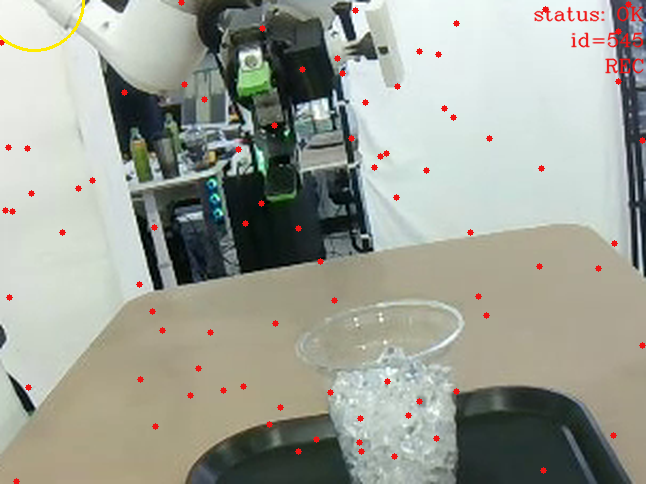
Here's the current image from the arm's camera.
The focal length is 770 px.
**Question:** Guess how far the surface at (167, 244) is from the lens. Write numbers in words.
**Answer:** three hundred eighty-one centimetres

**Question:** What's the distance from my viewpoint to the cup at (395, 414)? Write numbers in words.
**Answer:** thirty-nine centimetres

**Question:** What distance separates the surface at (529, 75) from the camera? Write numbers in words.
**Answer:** two hundred forty-six centimetres

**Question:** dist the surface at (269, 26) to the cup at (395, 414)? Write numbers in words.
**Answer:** thirty-seven centimetres

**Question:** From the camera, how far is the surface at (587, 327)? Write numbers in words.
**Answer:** sixty-three centimetres

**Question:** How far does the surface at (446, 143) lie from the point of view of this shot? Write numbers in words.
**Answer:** two hundred fifty-five centimetres

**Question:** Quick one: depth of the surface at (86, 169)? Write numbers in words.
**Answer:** one hundred ninety-one centimetres

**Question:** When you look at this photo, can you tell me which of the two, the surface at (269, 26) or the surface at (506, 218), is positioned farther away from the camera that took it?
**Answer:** the surface at (506, 218)

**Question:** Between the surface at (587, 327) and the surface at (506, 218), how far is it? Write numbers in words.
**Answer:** two hundred one centimetres

